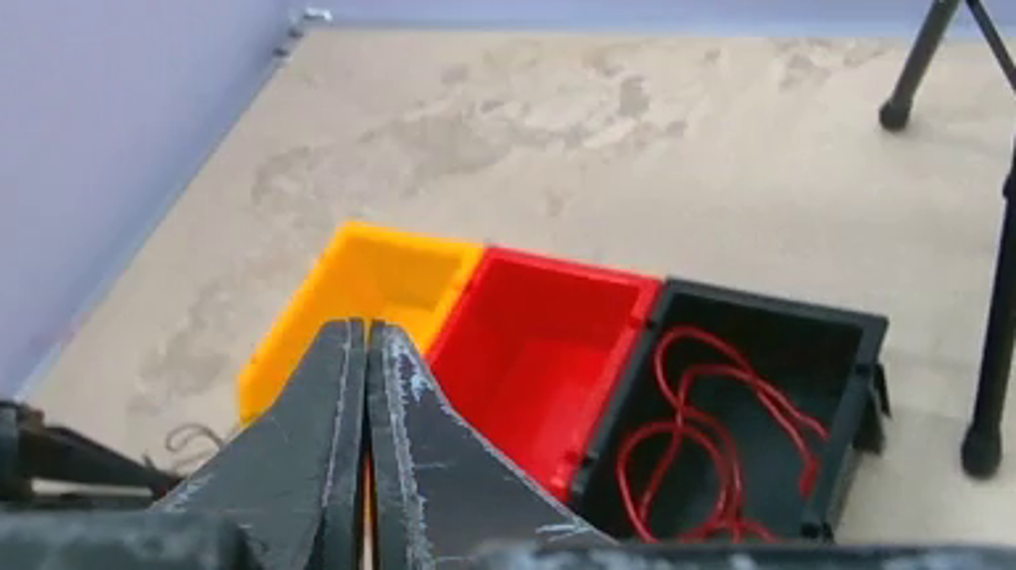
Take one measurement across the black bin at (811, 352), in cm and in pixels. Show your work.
Real span ≈ 14.9 cm
Edge pixels: (611, 401), (878, 451)
Apparent span = sqrt((878 - 611)^2 + (451 - 401)^2) = 272 px
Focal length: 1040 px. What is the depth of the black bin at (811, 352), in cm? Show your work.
Depth = focal length * real span / apparent span = 1040 * 14.9 / 272 = 57.0 cm
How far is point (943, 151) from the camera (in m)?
0.665
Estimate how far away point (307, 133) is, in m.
0.971
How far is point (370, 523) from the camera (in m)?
0.086
